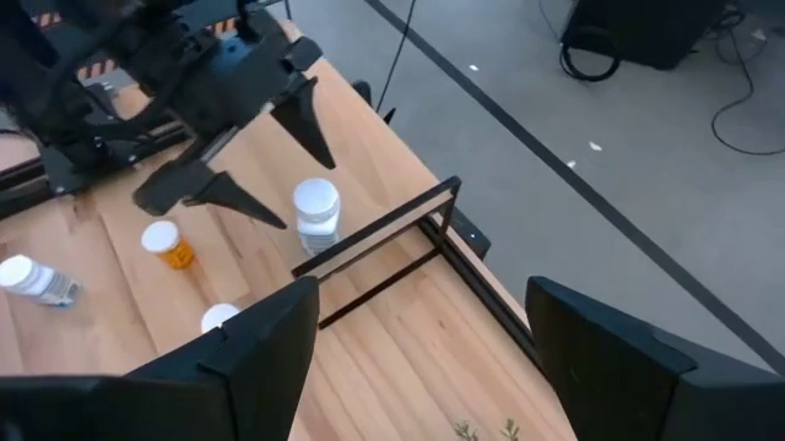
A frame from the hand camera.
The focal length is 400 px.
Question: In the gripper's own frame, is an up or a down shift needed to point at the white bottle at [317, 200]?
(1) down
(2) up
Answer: 1

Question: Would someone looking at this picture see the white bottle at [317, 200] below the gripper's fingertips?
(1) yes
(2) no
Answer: 2

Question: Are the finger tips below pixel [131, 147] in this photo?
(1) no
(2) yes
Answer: 2

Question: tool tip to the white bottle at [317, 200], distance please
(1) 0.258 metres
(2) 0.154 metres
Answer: 1

